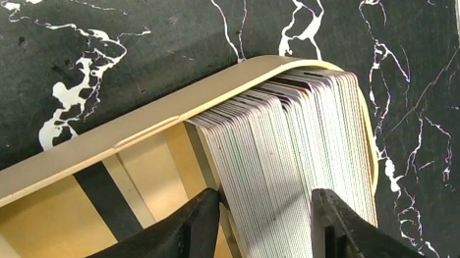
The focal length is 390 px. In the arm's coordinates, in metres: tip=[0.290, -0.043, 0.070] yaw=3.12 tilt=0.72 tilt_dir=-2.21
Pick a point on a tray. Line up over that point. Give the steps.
Tray: pixel (88, 163)
Going straight down, the gripper lands at: (263, 193)
Error right in the picture: about -0.058 m
Error up in the picture: about 0.017 m
Picture right, in the arm's axes = (cos(yaw), sin(yaw)) = (cos(3.12), sin(3.12)) = (-1.000, 0.022)
Picture up, in the arm's axes = (-sin(yaw), cos(yaw)) = (-0.022, -1.000)
Move = error right * picture right + error up * picture up = -0.058 * (-1.000, 0.022) + 0.017 * (-0.022, -1.000) = (0.058, -0.018) m
Goal = tip + move = (0.290, -0.043) + (0.058, -0.018) = (0.348, -0.061) m
Distance to move = sqrt(0.058^2 + (-0.018)^2) = 0.061 m
Lined up before the move (within 0.02 m)? 0.061 >= 0.02, so no
